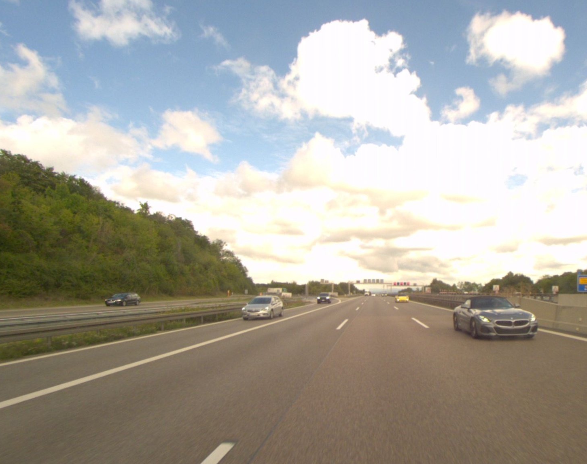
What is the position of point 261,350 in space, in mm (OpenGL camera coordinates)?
(-842, -3531, -10989)

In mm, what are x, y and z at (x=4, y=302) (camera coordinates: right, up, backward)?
(-25808, -7101, -39879)

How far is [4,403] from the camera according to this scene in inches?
264

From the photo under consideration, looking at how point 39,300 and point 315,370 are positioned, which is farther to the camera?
point 39,300

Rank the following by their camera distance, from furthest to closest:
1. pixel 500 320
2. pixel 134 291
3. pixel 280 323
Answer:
pixel 134 291 → pixel 280 323 → pixel 500 320

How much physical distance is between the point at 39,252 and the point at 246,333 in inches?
1826

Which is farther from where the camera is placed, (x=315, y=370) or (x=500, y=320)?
(x=500, y=320)

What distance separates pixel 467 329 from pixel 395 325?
4829 millimetres

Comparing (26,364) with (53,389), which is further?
(26,364)

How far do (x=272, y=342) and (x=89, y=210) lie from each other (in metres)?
73.8

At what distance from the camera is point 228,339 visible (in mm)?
14033

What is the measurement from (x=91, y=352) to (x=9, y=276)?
36860 mm

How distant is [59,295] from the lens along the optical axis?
4780 cm

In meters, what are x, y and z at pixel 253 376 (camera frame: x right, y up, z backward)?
(-0.75, -2.94, -7.46)

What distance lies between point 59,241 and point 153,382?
5877cm

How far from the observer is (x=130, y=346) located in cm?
1359

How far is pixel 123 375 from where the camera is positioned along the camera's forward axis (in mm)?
8463

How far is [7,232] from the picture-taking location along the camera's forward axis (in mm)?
44185

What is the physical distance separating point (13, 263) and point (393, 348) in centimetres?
4363

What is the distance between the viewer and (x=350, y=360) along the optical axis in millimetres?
8445

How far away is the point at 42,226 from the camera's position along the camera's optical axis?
177 feet

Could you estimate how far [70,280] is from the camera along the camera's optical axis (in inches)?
1983

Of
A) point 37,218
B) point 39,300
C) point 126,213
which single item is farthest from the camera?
point 126,213
